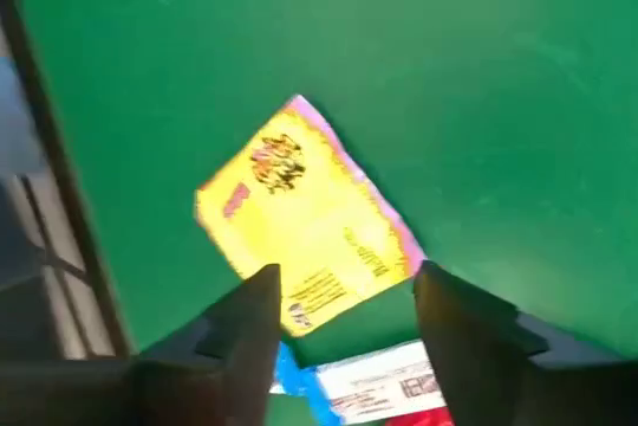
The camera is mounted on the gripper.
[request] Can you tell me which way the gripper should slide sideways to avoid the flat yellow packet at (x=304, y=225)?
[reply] right
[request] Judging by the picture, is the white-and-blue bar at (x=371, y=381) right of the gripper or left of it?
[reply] right
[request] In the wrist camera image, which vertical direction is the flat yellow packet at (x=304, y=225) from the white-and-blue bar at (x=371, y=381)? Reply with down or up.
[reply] up
